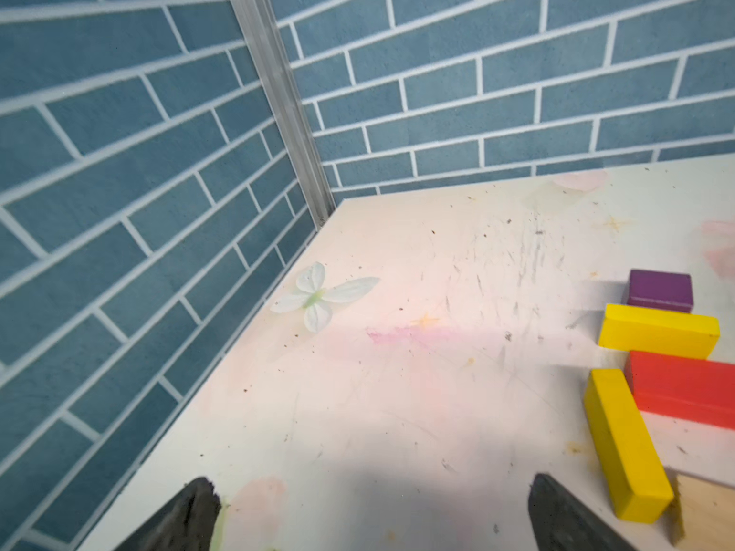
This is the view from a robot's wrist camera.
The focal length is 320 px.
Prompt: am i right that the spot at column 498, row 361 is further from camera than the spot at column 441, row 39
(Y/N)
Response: N

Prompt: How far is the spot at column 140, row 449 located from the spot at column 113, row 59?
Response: approximately 12.8 inches

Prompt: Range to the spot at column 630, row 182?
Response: approximately 13.2 inches

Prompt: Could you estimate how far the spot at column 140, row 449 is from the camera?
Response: approximately 11.6 inches

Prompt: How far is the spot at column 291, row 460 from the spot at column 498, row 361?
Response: approximately 5.9 inches

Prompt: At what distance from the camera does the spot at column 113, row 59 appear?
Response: approximately 11.4 inches

